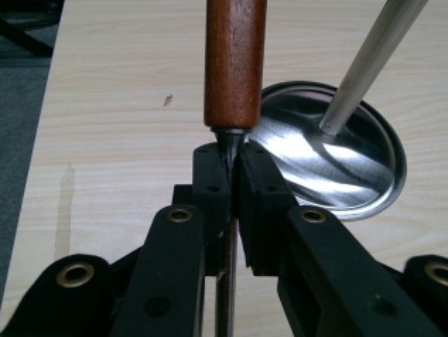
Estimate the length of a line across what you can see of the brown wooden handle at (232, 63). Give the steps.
Actual span ≈ 1.7 cm
Opposite edges: (206, 63), (262, 65)
Apparent span = sqrt((262 - 206)^2 + (65 - 63)^2) = 56 px
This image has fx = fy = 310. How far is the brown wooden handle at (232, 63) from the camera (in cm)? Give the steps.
Depth = focal length * actual span / apparent span = 310 * 1.7 / 56 = 9.4 cm
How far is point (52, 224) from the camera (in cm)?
21.2
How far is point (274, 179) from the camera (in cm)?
8.6
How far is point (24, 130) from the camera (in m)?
1.047
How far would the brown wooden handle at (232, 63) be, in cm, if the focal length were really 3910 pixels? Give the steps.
Depth = focal length * actual span / apparent span = 3910 * 1.7 / 56 = 118.7 cm
